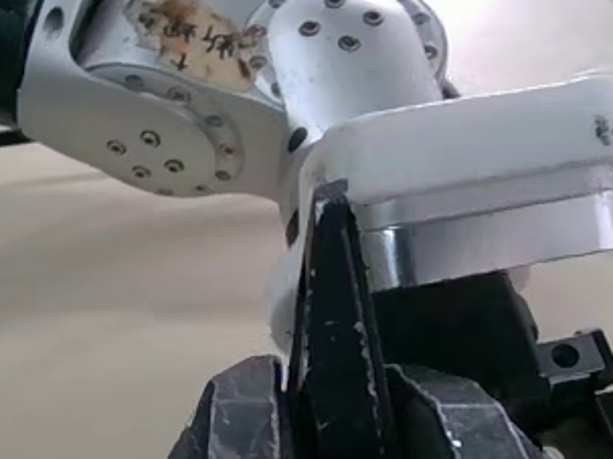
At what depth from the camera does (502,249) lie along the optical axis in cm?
11.5

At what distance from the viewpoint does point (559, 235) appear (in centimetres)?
11.5

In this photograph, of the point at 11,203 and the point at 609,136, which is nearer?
the point at 609,136

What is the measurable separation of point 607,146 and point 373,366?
51 mm

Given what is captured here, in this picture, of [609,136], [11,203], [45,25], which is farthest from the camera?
[11,203]

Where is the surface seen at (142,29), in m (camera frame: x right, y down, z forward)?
(-0.044, -0.053, 0.215)

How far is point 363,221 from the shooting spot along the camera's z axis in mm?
114

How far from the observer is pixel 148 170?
0.765 feet

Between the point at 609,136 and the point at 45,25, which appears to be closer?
the point at 609,136

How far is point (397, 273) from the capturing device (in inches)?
4.52

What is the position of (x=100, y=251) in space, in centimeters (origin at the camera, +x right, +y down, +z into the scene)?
(-7.3, 0.8, 28.0)

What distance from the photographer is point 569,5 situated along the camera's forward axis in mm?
458

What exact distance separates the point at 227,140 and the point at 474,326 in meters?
0.098

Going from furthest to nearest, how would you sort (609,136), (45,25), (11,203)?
(11,203) > (45,25) > (609,136)

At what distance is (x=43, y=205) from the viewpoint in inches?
11.83

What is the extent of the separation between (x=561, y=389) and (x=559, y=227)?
5.3 cm

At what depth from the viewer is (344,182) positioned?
114 mm

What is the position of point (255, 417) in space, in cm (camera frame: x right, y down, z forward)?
(-0.5, 1.8, 7.6)

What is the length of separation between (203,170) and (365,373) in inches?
6.01

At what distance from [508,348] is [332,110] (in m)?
0.076

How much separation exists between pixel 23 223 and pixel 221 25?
0.397 feet

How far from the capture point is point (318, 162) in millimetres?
122
